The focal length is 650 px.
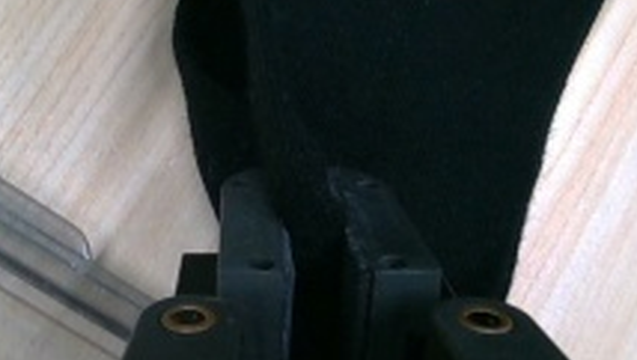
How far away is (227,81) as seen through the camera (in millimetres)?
115

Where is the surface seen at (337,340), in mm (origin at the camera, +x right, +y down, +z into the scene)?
(2, 22, 86)

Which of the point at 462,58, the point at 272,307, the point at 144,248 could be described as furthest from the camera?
the point at 462,58

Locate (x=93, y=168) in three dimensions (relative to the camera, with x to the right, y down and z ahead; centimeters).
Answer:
(-4.1, -0.2, 11.5)

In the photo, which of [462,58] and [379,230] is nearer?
[379,230]

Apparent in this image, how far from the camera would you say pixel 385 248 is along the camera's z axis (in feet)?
0.26

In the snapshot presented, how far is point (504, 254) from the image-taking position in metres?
0.13

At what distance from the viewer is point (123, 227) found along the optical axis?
115 mm

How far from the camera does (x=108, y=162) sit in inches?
4.57

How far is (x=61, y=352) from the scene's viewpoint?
10.7 cm

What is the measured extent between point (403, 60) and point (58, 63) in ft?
0.22

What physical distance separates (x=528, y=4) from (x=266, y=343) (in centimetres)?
10.8

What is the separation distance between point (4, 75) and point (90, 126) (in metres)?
0.02

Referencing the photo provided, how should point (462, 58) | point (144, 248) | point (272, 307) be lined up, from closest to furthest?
1. point (272, 307)
2. point (144, 248)
3. point (462, 58)

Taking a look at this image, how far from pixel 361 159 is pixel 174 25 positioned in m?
0.04

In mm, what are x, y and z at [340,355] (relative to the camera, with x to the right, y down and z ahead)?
(3, 23, 85)

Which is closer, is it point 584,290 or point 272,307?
point 272,307

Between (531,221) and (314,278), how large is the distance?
2.73 inches

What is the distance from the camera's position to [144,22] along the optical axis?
0.12 meters

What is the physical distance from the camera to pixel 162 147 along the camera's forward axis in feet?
0.39

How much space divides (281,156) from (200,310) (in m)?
0.03

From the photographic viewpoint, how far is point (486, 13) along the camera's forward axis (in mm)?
145
